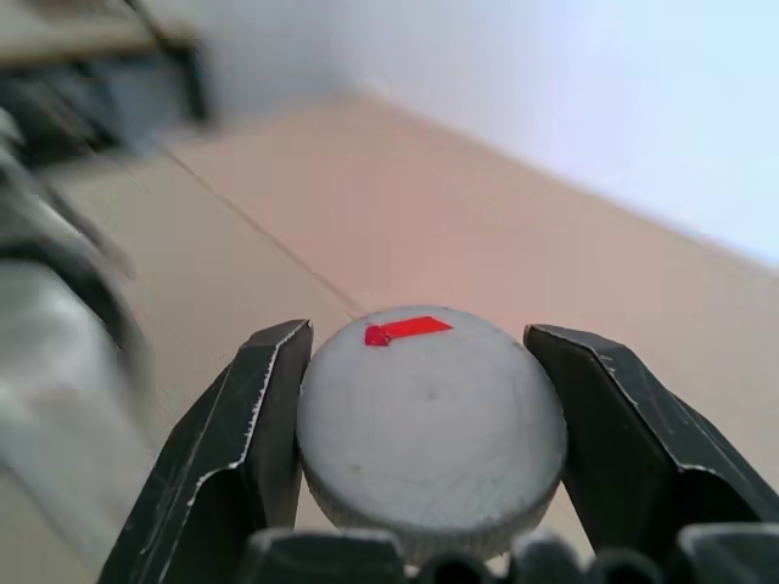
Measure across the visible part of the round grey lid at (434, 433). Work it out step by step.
Physical span ~ 4.5 cm
Edges: (307, 370), (553, 493)
Span in the image = sqrt((553 - 307)**2 + (493 - 370)**2) = 275 px
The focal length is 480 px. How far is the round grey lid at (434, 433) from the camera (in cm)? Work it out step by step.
Distance = focal length * physical span / span in the image = 480 * 4.5 / 275 = 7.9 cm
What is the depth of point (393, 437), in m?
0.076
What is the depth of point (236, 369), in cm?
7.2
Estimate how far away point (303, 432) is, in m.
0.078
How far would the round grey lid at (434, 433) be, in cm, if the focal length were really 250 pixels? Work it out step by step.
Distance = focal length * physical span / span in the image = 250 * 4.5 / 275 = 4.1 cm
